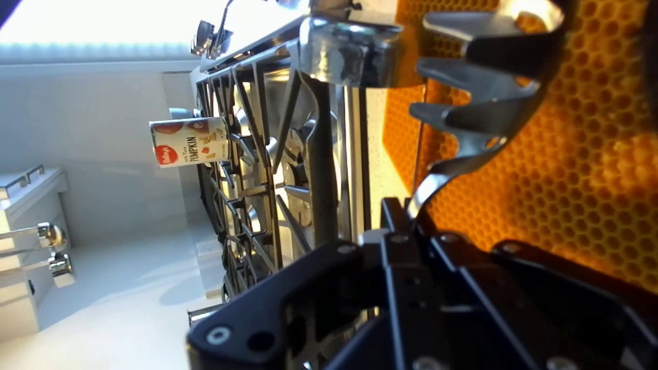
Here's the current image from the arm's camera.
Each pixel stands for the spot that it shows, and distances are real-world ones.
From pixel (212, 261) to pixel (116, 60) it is 2.9 feet.
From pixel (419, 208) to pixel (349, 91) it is 0.5 feet.
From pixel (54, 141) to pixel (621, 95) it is 5.7 feet.
